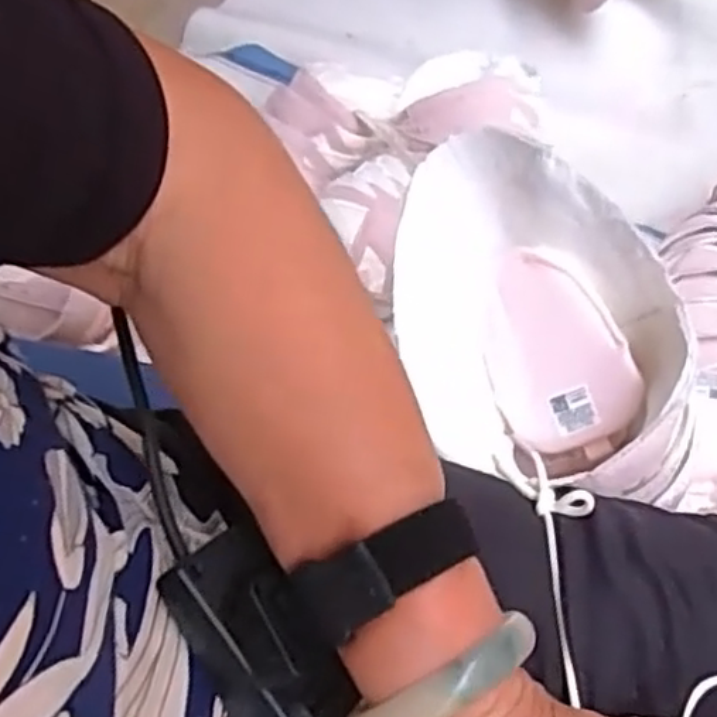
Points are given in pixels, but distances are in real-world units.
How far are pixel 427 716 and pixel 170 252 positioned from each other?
0.155 m

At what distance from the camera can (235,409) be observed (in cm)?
27.2

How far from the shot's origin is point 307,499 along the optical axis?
0.269 meters

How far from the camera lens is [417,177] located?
504 mm

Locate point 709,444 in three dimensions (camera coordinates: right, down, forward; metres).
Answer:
(0.308, 0.076, 0.734)

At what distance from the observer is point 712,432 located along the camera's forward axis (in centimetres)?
73.1

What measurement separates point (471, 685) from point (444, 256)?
30.5 cm

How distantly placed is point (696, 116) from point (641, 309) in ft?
2.213

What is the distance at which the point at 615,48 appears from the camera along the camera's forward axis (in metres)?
1.106

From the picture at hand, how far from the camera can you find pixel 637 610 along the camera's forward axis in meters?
0.359

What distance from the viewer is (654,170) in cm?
104.9

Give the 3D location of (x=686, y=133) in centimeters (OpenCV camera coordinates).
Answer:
(39.6, -26.8, 101.9)

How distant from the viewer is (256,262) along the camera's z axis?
266 mm

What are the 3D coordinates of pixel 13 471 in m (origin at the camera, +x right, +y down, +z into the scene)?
(-0.085, 0.029, 0.235)

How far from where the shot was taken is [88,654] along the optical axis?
248mm
